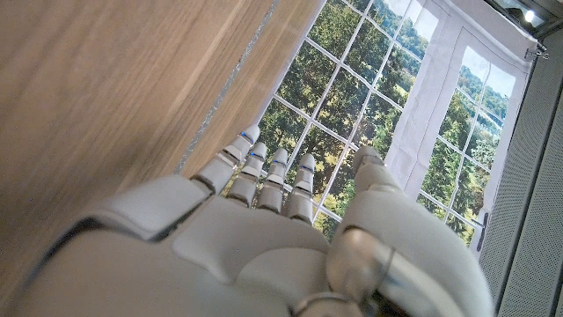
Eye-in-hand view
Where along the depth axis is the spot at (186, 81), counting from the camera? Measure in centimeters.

approx. 20.1 centimeters

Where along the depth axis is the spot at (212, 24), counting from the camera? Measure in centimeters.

approx. 19.5 centimeters

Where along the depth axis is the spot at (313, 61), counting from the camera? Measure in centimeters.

approx. 59.7 centimeters

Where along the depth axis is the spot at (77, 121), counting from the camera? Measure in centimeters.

approx. 12.2 centimeters

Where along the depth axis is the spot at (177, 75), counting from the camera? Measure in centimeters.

approx. 18.3 centimeters

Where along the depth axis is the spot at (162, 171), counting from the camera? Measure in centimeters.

approx. 23.8 centimeters

